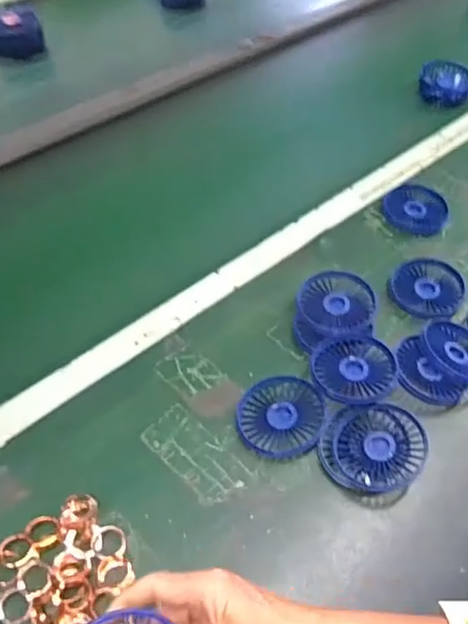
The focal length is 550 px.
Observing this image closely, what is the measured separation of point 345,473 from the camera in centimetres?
49.0

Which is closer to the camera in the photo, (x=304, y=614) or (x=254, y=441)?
(x=304, y=614)

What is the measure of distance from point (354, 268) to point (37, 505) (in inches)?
16.83

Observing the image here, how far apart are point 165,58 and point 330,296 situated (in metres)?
0.676

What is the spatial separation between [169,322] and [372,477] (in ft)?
0.911

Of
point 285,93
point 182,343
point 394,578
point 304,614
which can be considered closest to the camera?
point 304,614

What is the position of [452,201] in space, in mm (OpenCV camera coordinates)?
(293, -146, 728)

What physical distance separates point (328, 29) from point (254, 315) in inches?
29.79

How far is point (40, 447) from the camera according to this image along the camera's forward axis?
20.69 inches

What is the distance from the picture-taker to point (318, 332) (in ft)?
1.895

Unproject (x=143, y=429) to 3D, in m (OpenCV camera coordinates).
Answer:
(-0.087, 0.116, 0.535)

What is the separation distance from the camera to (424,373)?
0.550 meters

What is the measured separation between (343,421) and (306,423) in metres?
0.036

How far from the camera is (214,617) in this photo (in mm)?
342

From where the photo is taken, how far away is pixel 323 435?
515mm

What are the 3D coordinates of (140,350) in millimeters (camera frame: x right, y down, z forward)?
(-97, 44, 598)

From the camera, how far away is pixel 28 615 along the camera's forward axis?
428mm

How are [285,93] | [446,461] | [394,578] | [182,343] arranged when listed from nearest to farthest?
[394,578] < [446,461] < [182,343] < [285,93]

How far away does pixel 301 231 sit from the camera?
698mm

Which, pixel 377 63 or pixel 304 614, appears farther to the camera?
pixel 377 63

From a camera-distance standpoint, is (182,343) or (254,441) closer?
(254,441)

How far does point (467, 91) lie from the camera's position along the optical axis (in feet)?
2.947

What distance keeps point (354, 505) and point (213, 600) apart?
0.609 ft
